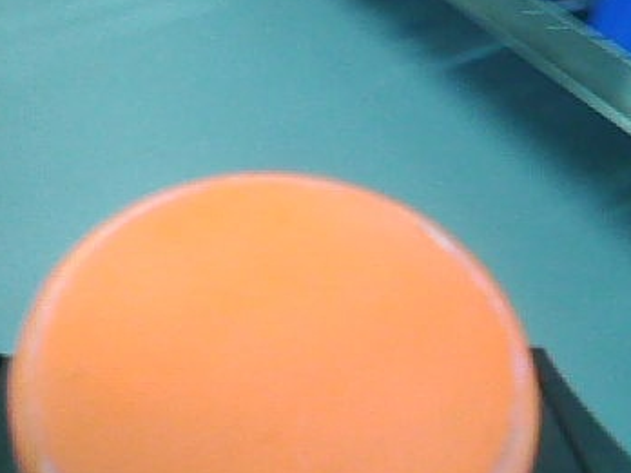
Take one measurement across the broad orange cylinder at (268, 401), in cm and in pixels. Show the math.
True size ≈ 5.5 cm
Edges: (8, 401), (539, 401)
Size in pixels = 539 - 8 = 531 px
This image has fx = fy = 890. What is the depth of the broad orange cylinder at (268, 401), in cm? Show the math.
Depth = focal length · true size / size in pixels = 890 · 5.5 / 531 = 9.2 cm
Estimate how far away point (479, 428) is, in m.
0.09
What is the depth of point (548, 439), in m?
0.10
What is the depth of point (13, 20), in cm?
210.6
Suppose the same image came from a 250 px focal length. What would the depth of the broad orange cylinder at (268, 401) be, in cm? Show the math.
Depth = focal length · true size / size in pixels = 250 · 5.5 / 531 = 2.6 cm
